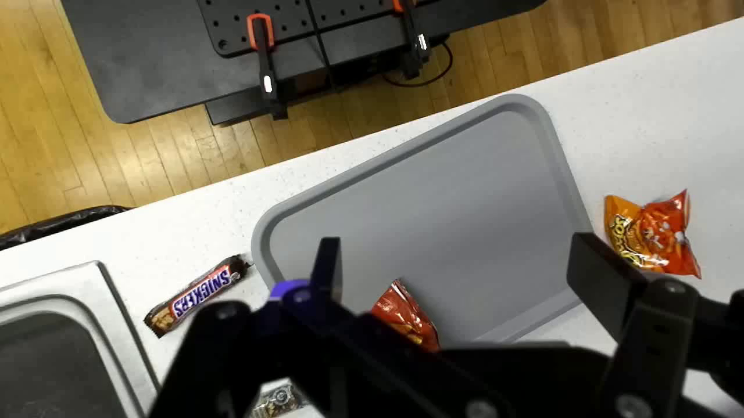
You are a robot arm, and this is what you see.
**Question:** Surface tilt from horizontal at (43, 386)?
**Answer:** 3 degrees

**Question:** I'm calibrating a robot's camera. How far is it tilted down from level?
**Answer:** 79 degrees

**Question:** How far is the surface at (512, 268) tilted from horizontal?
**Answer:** 1 degree

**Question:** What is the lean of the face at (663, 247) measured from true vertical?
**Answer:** 86 degrees

